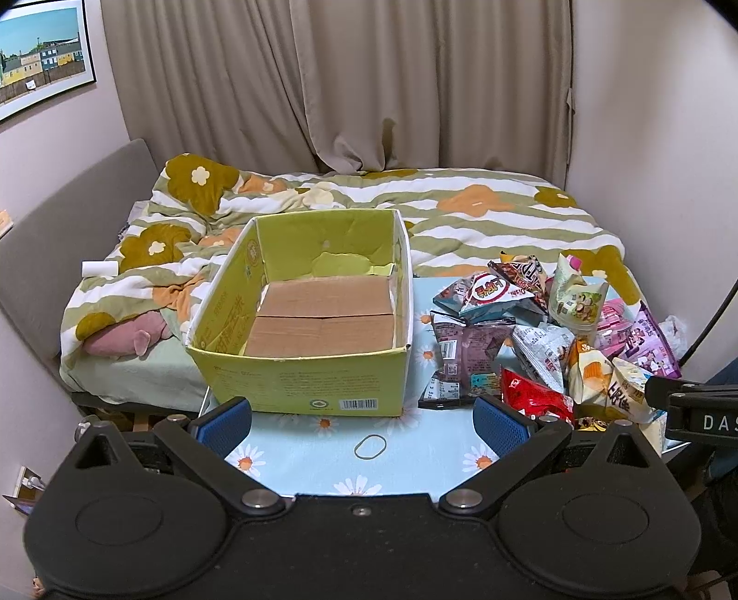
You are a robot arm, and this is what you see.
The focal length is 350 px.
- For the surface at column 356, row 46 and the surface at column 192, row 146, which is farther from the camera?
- The surface at column 192, row 146.
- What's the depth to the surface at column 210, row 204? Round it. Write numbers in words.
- One hundred twenty centimetres.
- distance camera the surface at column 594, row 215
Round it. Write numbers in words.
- One hundred twenty-seven centimetres.
